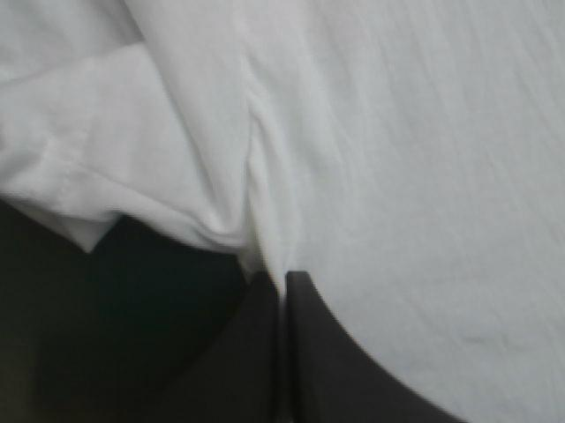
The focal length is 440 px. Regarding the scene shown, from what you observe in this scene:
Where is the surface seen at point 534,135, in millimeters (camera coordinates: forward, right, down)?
(140, 81, -17)

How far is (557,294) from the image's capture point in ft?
0.450

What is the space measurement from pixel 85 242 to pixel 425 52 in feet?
0.373

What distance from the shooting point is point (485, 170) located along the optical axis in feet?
0.451

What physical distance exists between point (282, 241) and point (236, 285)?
0.060 ft

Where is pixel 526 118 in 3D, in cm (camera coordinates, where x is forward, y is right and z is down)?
(14.0, 7.9, -2.3)

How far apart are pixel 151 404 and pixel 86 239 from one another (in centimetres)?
6.6

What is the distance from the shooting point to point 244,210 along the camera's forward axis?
4.70 inches

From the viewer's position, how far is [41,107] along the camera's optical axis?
0.112 metres

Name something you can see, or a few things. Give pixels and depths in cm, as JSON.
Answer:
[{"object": "T-shirt", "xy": [398, 132], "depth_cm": 13.3}]

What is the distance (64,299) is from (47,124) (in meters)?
0.046

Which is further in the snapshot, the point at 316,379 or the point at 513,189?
the point at 513,189

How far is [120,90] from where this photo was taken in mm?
115

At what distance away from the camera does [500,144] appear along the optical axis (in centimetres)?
13.9

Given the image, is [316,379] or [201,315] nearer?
[316,379]

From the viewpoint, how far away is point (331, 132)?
12.7 centimetres

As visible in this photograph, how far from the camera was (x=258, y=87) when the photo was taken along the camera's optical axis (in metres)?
0.122

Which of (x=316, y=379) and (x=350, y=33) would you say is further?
(x=350, y=33)
